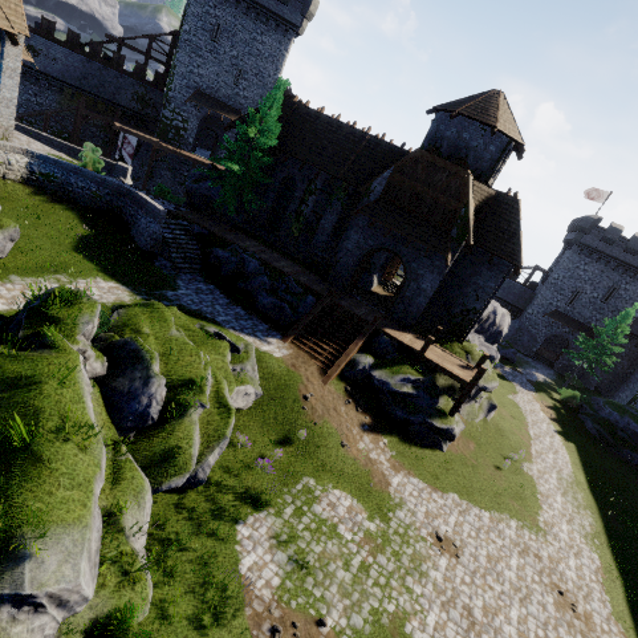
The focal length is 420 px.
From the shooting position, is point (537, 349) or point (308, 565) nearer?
point (308, 565)

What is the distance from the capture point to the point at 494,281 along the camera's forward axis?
2663cm

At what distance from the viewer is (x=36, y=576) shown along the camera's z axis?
6.60 metres

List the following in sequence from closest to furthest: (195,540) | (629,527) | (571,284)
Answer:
(195,540) < (629,527) < (571,284)

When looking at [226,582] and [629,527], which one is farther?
[629,527]

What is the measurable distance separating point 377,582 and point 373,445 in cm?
717

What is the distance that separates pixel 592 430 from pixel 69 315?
41.8 metres

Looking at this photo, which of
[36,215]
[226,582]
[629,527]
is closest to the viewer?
[226,582]

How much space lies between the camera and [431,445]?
22630 mm

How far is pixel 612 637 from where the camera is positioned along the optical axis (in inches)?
638

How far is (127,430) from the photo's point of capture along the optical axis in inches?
488

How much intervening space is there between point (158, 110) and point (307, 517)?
4388 centimetres

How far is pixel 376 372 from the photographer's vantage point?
2196 cm

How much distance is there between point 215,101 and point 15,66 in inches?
912

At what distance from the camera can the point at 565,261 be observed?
2107 inches

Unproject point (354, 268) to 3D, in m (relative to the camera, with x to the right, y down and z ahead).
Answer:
(2.09, -3.02, 26.51)

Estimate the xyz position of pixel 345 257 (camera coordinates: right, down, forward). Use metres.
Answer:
(1.54, -3.70, 26.75)

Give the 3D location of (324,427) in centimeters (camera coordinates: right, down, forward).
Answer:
(19, 493, 1886)

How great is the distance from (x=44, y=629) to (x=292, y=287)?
19261mm

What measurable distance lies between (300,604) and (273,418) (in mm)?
7578

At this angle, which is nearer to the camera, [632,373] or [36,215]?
[36,215]

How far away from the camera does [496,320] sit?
34.6 metres

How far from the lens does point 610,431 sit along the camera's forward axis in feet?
124
